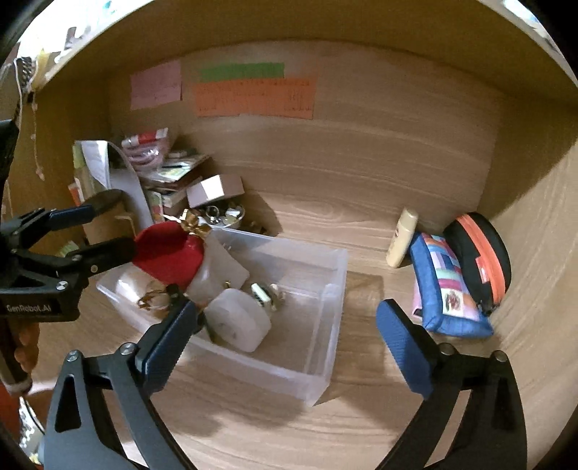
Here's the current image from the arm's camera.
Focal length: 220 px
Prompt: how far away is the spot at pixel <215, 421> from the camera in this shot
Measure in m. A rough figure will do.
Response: Its depth is about 0.15 metres.

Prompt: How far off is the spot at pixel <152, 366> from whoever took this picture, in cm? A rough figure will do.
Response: Maybe 6 centimetres.

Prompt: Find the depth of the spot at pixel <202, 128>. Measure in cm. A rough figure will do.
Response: It's 34 centimetres away.

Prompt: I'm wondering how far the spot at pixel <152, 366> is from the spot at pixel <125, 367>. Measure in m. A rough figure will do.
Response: That's roughly 0.01 metres.

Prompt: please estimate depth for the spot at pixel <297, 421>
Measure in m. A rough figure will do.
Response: Looks like 0.16 metres.

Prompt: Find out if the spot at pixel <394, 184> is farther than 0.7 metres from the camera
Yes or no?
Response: No

